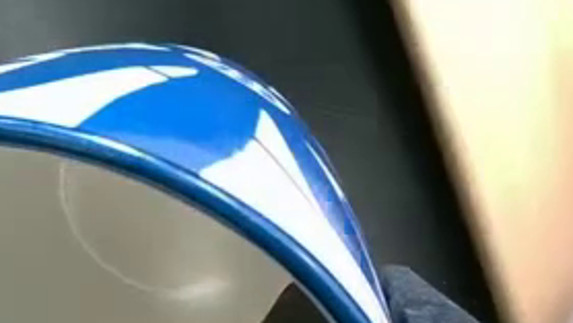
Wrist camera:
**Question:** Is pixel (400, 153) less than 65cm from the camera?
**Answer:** yes

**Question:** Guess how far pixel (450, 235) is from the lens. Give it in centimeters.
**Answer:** About 27.5cm.

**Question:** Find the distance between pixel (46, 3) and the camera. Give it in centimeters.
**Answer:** It's about 23.9cm away.

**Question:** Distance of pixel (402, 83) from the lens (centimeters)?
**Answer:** Roughly 26.1cm.

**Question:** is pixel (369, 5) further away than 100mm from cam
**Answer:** yes

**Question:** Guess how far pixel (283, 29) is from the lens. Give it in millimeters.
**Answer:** 252mm, roughly.

